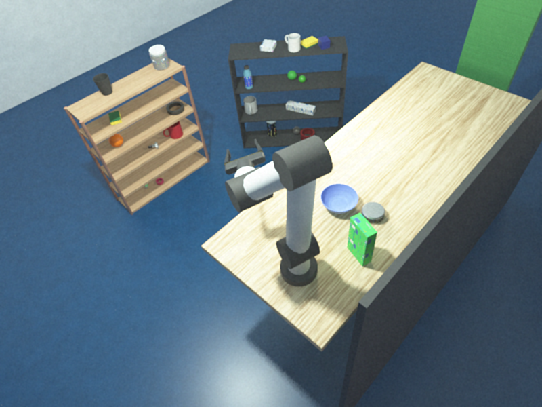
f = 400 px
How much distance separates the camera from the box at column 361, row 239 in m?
Measured from the camera, the box at column 361, row 239 is 1.30 meters away.
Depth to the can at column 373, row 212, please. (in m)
The distance between the lens and the can at column 373, row 212 is 1.49 meters.
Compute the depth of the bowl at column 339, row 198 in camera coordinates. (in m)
Judging by eye, the bowl at column 339, row 198 is 1.59 meters from the camera.
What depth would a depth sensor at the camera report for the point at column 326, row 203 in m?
The point at column 326, row 203 is at a depth of 1.57 meters.
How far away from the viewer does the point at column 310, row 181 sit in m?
The point at column 310, row 181 is at a depth of 0.94 meters.
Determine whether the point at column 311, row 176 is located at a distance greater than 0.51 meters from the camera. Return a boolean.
True
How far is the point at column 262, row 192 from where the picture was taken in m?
The depth of the point at column 262, row 192 is 1.07 meters.
